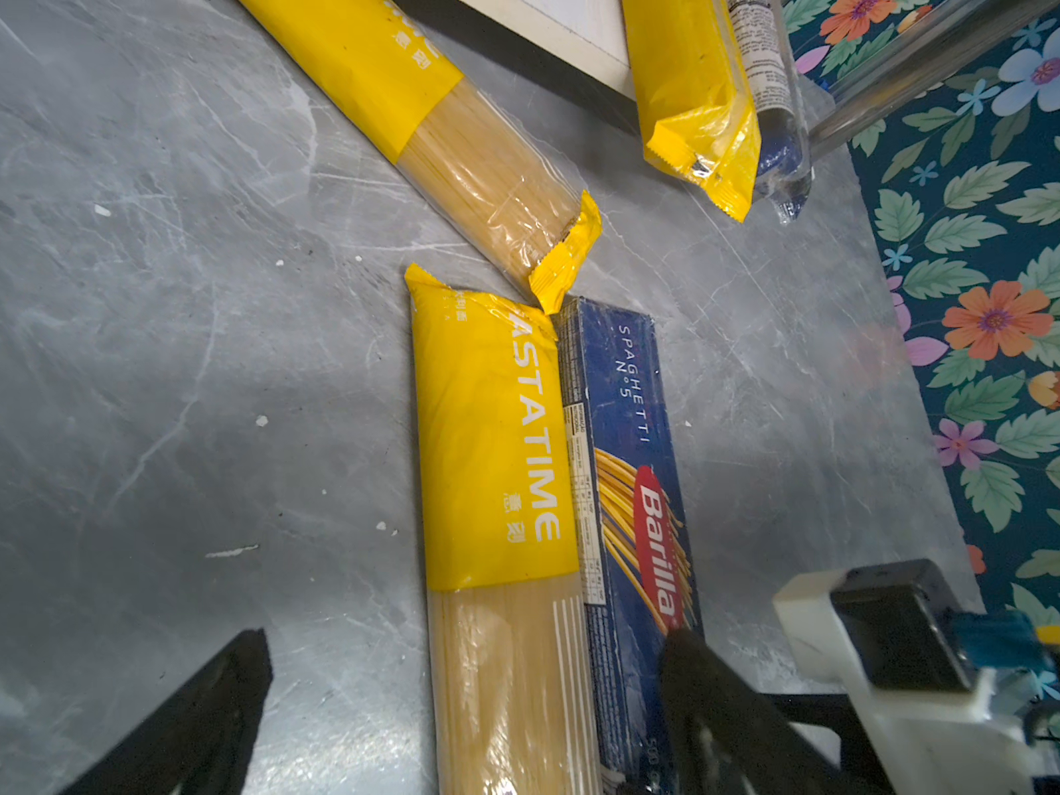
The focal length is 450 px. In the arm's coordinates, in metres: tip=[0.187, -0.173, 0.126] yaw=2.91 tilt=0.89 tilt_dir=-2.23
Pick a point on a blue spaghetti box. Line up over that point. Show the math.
Blue spaghetti box: at (630, 514)
Where the gripper would land: (337, 609)
Offset right in the image ≈ 0.137 m
Offset up in the image ≈ 0.039 m
Image right, in the arm's axes = (cos(yaw), sin(yaw)) = (cos(2.91), sin(2.91)) = (-0.973, 0.230)
Image up, in the arm's axes = (-sin(yaw), cos(yaw)) = (-0.230, -0.973)
Move = offset right * image right + offset up * image up = 0.137 * (-0.973, 0.230) + 0.039 * (-0.230, -0.973) = (-0.142, -0.006) m
Target = tip + move = (0.187, -0.173) + (-0.142, -0.006) = (0.045, -0.179) m
Distance to move = sqrt((-0.142)^2 + (-0.006)^2) = 0.142 m
Lined up before the move (within 0.02 m)? 0.142 >= 0.02, so no
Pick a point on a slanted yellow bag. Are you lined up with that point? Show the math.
Slanted yellow bag: at (696, 110)
Where the gripper would land: (337, 609)
Offset right in the image ≈ 0.147 m
Offset up in the image ≈ 0.235 m
Image right, in the arm's axes = (cos(yaw), sin(yaw)) = (cos(2.91), sin(2.91)) = (-0.973, 0.230)
Image up, in the arm's axes = (-sin(yaw), cos(yaw)) = (-0.230, -0.973)
Move = offset right * image right + offset up * image up = 0.147 * (-0.973, 0.230) + 0.235 * (-0.230, -0.973) = (-0.197, -0.195) m
Target = tip + move = (0.187, -0.173) + (-0.197, -0.195) = (-0.010, -0.368) m
Distance to move = sqrt((-0.197)^2 + (-0.195)^2) = 0.277 m
Lined up (within 0.02 m)? 0.277 >= 0.02, so no
